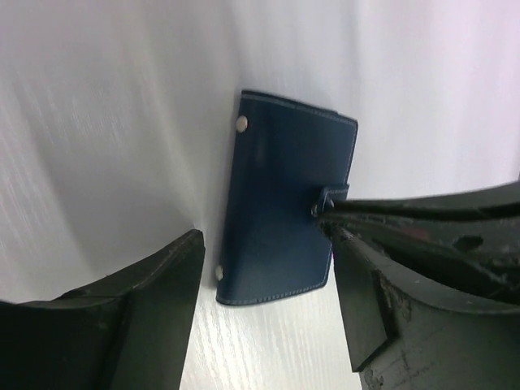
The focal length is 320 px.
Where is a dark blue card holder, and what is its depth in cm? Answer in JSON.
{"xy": [293, 153], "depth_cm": 15.9}
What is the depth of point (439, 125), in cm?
27.9
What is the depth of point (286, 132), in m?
0.15
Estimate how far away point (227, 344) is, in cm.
18.0
